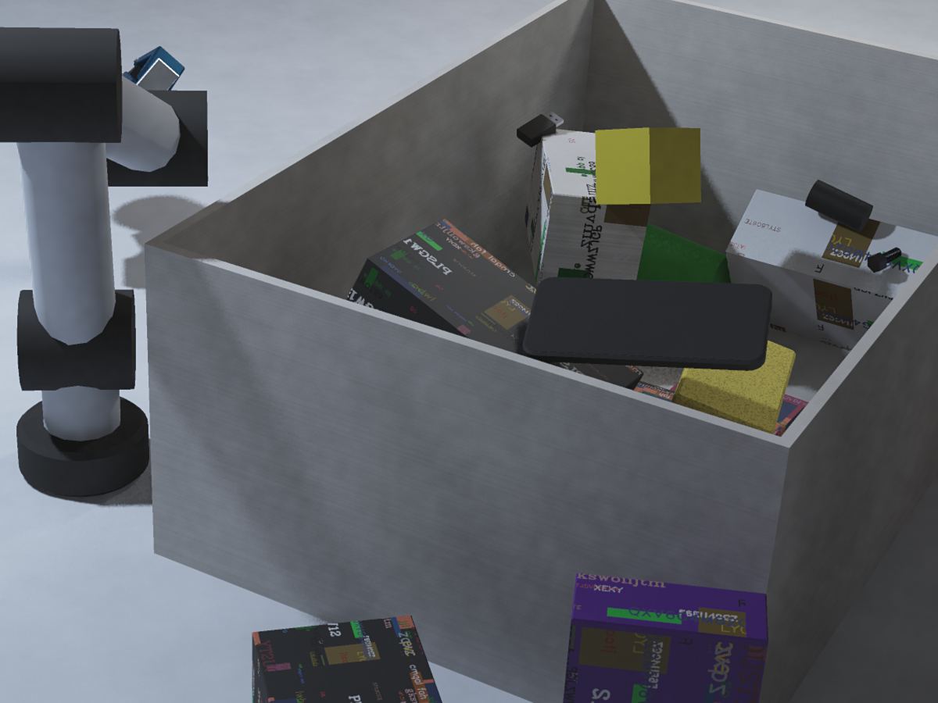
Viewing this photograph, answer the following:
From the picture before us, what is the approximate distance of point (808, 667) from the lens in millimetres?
1166

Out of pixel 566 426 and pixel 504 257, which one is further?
pixel 504 257

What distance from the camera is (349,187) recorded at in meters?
1.318

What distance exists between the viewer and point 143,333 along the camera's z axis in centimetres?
148.9

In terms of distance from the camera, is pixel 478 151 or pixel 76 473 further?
pixel 478 151

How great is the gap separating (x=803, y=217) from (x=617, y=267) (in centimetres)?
17.5

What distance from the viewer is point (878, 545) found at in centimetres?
125.5

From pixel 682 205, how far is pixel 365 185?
39.0 cm

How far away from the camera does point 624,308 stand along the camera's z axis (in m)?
1.196

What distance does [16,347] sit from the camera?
57.47 inches

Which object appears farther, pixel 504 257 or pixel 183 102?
pixel 504 257

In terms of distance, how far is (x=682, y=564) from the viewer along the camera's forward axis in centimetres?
103.6

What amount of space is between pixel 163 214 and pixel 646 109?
16.64 inches

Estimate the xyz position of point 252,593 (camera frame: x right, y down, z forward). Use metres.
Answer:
(-0.135, 0.150, 1.209)

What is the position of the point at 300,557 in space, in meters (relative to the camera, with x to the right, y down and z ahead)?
(-0.102, 0.125, 1.176)

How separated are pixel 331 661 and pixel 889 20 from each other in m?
1.400

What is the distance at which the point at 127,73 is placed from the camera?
4.955ft
